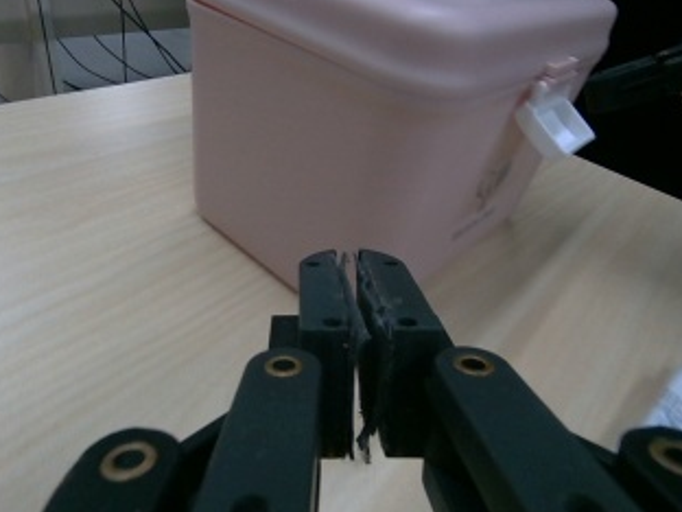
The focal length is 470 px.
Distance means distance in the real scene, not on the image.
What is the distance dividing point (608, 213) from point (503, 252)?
0.470 feet

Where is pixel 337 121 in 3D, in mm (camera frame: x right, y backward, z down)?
(-2, -189, -54)

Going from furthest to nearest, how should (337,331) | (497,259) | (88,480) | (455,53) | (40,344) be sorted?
(497,259) > (40,344) > (455,53) > (337,331) > (88,480)

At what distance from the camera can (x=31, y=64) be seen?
1383 mm

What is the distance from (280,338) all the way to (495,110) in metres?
0.165

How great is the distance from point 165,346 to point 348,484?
10.2 cm

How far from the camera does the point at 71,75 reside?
5.880ft

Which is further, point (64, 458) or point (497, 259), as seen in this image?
point (497, 259)

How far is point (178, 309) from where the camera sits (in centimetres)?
23.4

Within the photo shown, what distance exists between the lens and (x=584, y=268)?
0.340 metres

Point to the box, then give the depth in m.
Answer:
(355, 138), 0.187 m

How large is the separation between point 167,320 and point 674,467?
0.211 meters

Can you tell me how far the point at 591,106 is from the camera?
32.4cm

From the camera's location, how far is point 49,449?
0.554ft

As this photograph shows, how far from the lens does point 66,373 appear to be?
194 millimetres

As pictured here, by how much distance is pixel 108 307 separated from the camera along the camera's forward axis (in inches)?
8.88

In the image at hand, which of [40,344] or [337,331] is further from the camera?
[40,344]

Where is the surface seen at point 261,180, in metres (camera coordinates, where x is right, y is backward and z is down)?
(-0.040, -0.235, -0.038)
